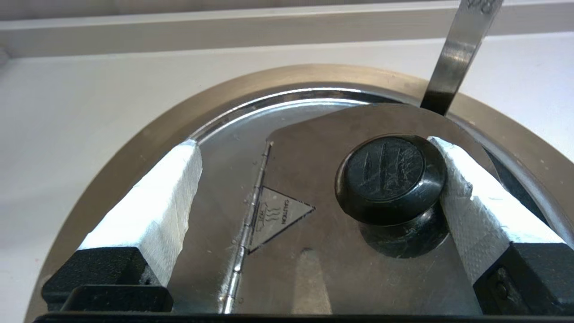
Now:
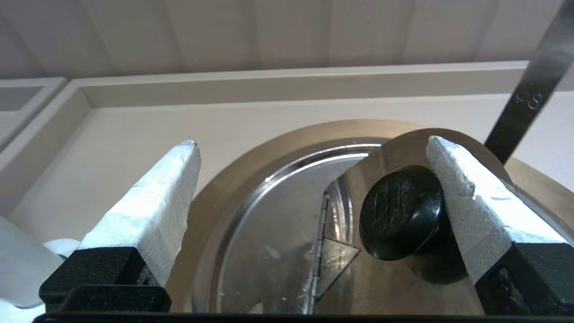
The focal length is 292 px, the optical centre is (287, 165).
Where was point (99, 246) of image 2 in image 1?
on the gripper
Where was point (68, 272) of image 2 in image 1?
on the gripper
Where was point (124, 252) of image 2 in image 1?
on the gripper
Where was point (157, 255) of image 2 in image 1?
on the gripper
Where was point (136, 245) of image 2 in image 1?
on the gripper
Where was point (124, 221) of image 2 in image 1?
on the gripper
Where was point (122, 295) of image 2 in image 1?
on the gripper
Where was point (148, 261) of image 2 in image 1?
on the gripper
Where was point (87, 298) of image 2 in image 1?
on the gripper
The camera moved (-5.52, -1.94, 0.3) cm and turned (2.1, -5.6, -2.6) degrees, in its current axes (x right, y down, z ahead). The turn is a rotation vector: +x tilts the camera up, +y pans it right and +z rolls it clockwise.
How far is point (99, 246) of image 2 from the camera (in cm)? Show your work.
In image 1: it moves with the camera, so can't triangulate
Depth by eye ≈ 7.4 cm
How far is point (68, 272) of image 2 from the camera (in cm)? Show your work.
In image 1: it moves with the camera, so can't triangulate
Depth by eye ≈ 6.8 cm
